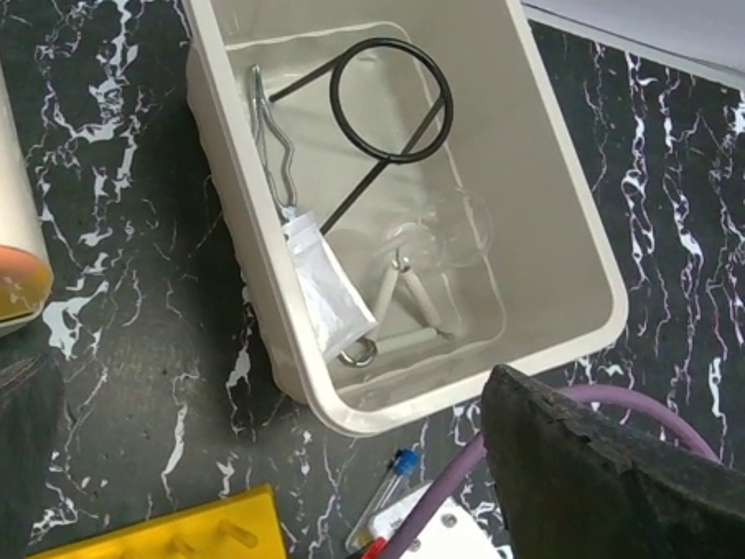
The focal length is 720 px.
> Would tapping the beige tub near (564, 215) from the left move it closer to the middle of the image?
no
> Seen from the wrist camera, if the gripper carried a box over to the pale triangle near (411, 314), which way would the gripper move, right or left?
right
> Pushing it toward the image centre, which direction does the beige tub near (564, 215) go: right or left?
left
